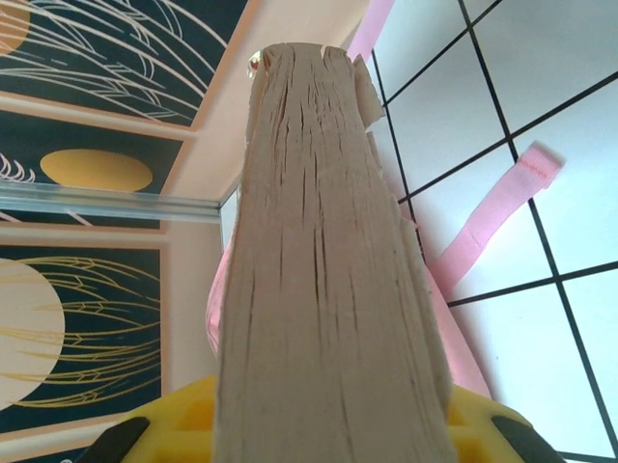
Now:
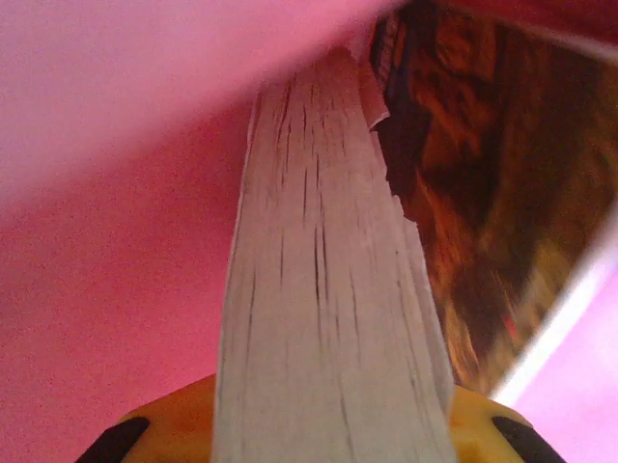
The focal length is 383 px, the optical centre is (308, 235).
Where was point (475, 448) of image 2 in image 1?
on the gripper
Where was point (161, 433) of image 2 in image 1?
on the gripper
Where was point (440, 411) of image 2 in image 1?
on the gripper
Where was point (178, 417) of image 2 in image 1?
on the gripper
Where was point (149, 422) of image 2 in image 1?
on the gripper
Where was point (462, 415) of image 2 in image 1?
on the gripper
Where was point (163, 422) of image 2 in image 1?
on the gripper
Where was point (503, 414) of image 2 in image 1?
on the gripper
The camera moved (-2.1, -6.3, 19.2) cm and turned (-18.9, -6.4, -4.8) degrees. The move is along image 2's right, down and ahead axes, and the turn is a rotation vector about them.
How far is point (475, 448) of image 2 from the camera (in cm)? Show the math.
Same point in image 1: it moves with the camera, so can't triangulate
Depth ≈ 5.5 cm
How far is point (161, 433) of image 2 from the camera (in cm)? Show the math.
Same point in image 1: it moves with the camera, so can't triangulate
Depth ≈ 5.9 cm
